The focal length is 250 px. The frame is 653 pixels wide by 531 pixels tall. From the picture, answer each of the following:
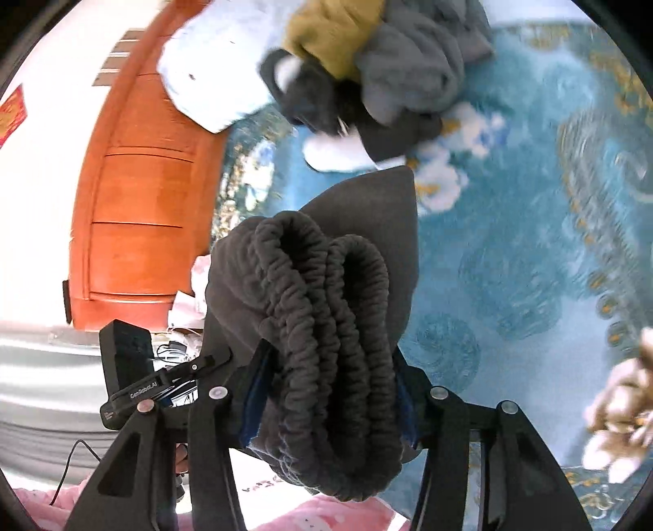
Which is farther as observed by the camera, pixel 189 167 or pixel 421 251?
pixel 189 167

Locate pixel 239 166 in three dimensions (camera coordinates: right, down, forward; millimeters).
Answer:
(-270, -358, 703)

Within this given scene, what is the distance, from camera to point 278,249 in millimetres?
104

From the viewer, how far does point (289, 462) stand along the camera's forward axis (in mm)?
76

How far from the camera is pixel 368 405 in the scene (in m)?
0.093

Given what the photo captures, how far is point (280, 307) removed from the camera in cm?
10.0

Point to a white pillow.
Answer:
(212,65)

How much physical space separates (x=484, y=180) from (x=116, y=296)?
1.031 meters

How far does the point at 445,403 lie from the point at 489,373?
0.614ft

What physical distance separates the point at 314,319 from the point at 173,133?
3.240 feet

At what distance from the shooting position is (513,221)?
18.8 cm

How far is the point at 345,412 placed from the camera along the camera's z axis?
3.60 inches

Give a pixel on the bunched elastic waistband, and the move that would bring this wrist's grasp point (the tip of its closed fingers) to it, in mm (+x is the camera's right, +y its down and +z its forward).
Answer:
(327, 327), offset (-1, -18, -30)

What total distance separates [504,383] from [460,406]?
18.7cm

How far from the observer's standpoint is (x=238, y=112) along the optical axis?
65.4 cm

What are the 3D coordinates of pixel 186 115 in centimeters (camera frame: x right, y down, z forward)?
(-52.3, -62.2, 68.9)

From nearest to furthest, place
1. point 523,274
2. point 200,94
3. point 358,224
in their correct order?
point 358,224
point 523,274
point 200,94

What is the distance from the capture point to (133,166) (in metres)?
0.624

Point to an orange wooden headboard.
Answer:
(139,192)

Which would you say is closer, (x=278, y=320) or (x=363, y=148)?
(x=278, y=320)
